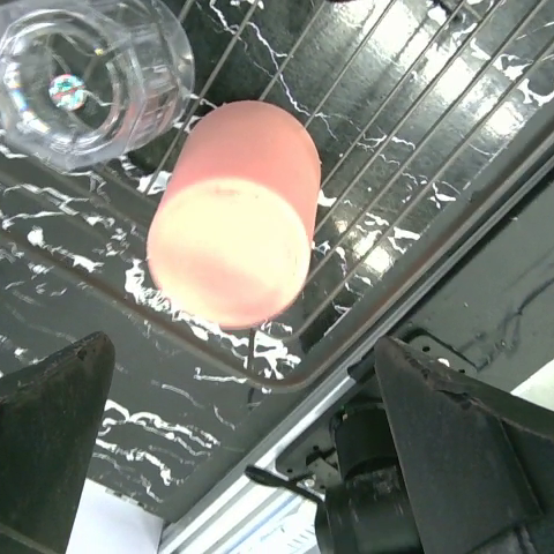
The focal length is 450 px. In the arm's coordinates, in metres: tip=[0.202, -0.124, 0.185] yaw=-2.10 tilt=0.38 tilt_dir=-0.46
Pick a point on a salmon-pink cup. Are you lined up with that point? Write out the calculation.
Salmon-pink cup: pixel (231, 231)
Going straight down, the gripper lands at: (249, 301)
Offset right in the image ≈ -0.007 m
Offset up in the image ≈ 0.028 m
Image right, in the arm's axes = (cos(yaw), sin(yaw)) = (cos(-2.10), sin(-2.10)) = (-0.505, -0.863)
Image up, in the arm's axes = (-sin(yaw), cos(yaw)) = (0.863, -0.505)
Move = offset right × image right + offset up × image up = -0.007 × (-0.505, -0.863) + 0.028 × (0.863, -0.505) = (0.028, -0.008) m
Target = tip + move = (0.202, -0.124) + (0.028, -0.008) = (0.230, -0.132) m
Distance to move = √(0.028² + (-0.008)²) = 0.029 m
Lined up (within 0.02 m)? 0.029 ≥ 0.02, so no
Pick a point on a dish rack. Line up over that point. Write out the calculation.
Dish rack: pixel (397, 193)
Going straight down, the gripper lands at: (249, 301)
Offset right in the image ≈ 0.096 m
Offset up in the image ≈ -0.002 m
Image right, in the arm's axes = (cos(yaw), sin(yaw)) = (cos(-2.10), sin(-2.10)) = (-0.505, -0.863)
Image up, in the arm's axes = (-sin(yaw), cos(yaw)) = (0.863, -0.505)
Move = offset right × image right + offset up × image up = 0.096 × (-0.505, -0.863) + (-0.002) × (0.863, -0.505) = (-0.050, -0.082) m
Target = tip + move = (0.202, -0.124) + (-0.050, -0.082) = (0.152, -0.206) m
Distance to move = √((-0.050)² + (-0.082)²) = 0.096 m
Lined up before moving (within 0.02 m)? 0.096 ≥ 0.02, so no
